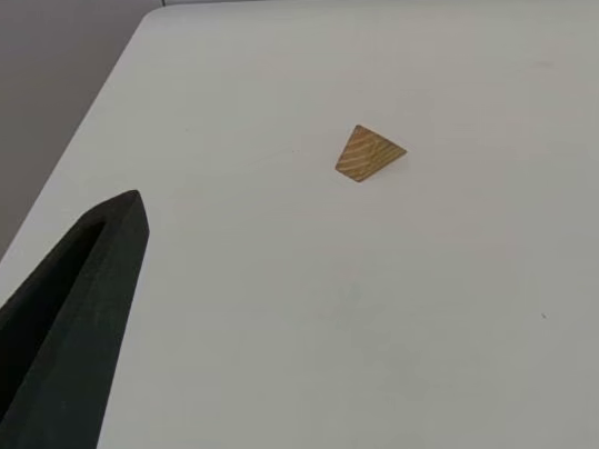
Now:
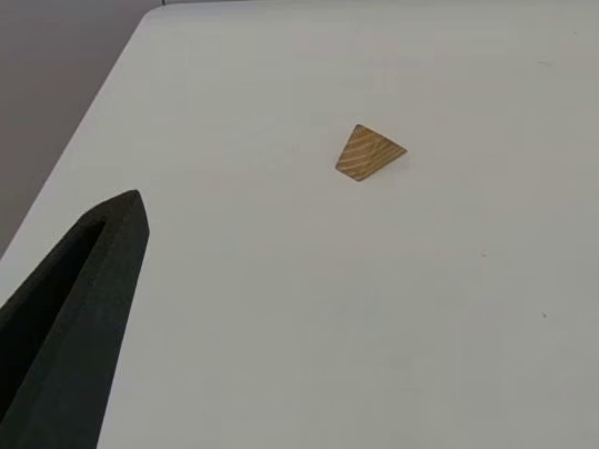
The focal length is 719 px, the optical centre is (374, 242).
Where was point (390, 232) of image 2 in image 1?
[390, 234]
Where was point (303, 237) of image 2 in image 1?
[304, 238]
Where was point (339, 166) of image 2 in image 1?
[339, 166]
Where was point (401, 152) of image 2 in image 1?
[401, 153]
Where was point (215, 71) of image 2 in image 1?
[215, 72]
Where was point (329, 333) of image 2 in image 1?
[329, 335]
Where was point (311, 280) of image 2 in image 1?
[312, 282]
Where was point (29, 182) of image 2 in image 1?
[30, 183]
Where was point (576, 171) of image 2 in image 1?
[576, 172]
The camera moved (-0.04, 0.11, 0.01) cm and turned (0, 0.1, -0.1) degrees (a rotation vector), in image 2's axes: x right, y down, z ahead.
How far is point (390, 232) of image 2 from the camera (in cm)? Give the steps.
Same point in image 1: (390, 234)
Lens distortion: small
With the camera's turn undone = (390, 234) rotated by (0, -0.1, 0.1) degrees = (389, 234)
Parallax in y = 234 - 232 = 2 px, too small to triangulate
Depth by eye ~ 44.2 cm
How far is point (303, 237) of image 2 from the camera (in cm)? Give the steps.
Same point in image 1: (304, 238)
Lens distortion: small
With the camera's turn undone = (304, 238) rotated by (0, -0.1, 0.1) degrees = (303, 238)
Parallax in y = 238 - 237 = 1 px, too small to triangulate
Depth by eye ~ 44.3 cm
